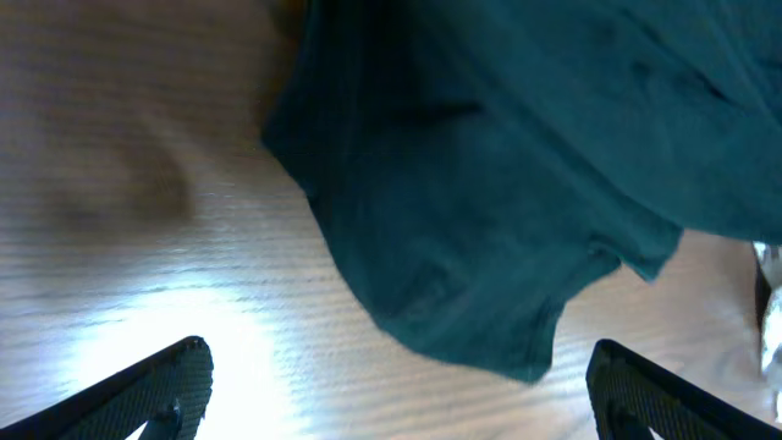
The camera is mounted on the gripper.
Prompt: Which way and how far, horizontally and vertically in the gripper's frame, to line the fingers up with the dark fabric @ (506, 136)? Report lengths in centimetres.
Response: right 5.1 cm, up 2.7 cm

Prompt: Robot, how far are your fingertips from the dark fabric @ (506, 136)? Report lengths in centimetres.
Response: 12.3 cm

